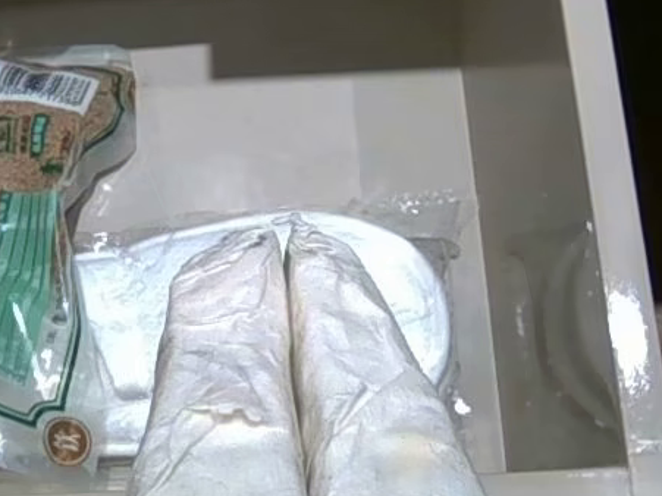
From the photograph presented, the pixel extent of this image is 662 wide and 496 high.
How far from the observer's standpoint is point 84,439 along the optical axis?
0.406 meters

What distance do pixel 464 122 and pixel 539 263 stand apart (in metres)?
0.131

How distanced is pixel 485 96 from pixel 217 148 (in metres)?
0.137

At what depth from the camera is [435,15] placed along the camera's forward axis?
1.733 feet

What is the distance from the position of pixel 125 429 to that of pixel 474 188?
0.217m

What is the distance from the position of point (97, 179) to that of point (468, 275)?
7.73 inches

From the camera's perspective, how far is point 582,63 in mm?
354

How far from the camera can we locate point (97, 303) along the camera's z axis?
1.413 feet

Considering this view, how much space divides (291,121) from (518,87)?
0.441ft

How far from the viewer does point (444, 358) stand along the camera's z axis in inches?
17.05

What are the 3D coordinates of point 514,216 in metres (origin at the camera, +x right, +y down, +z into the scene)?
(0.079, -0.013, 0.436)

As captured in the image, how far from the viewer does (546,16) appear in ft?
1.230

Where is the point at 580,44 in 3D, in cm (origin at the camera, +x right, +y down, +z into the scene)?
(8.6, -7.1, 35.5)

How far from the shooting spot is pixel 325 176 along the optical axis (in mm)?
503

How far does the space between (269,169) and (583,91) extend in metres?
0.194

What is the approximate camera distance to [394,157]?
1.665ft

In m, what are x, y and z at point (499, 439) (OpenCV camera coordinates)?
(0.081, 0.094, 0.470)

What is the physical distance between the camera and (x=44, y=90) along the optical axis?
0.459 m
